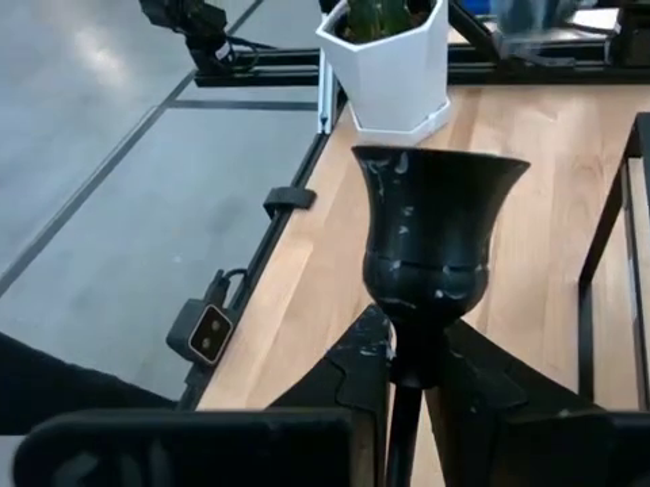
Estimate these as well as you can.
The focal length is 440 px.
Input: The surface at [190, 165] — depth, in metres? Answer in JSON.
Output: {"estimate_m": 2.157}
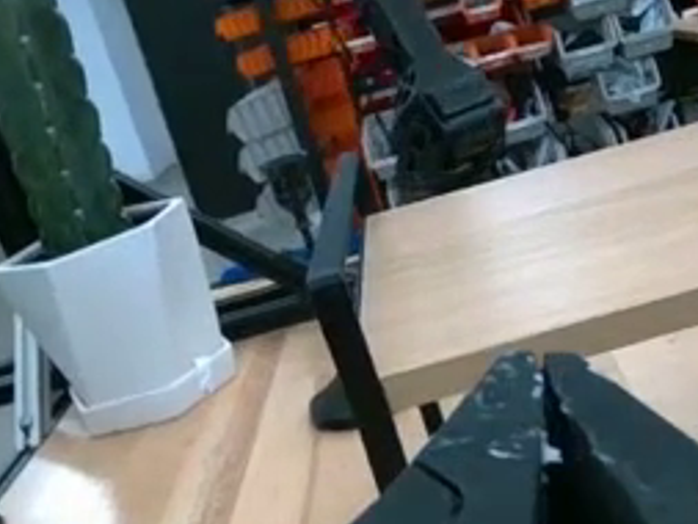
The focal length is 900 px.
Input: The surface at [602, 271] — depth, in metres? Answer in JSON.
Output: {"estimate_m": 0.286}
